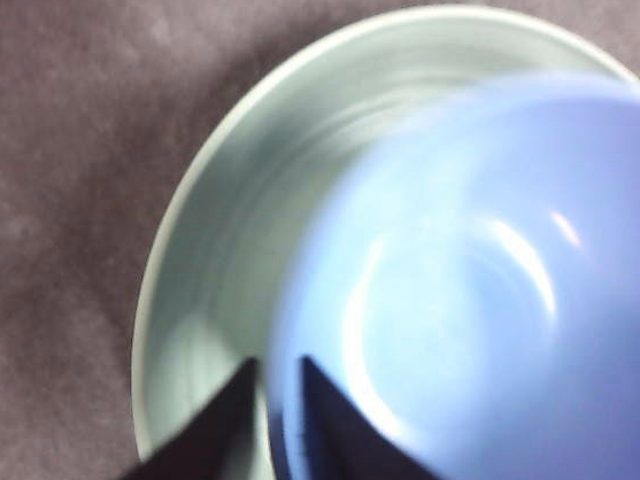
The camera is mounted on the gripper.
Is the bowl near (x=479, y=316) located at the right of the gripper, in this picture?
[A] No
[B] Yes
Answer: B
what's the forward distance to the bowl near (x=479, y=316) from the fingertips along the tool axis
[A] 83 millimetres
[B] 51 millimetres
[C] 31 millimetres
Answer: C
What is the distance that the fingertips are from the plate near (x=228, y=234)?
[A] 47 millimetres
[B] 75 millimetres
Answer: A
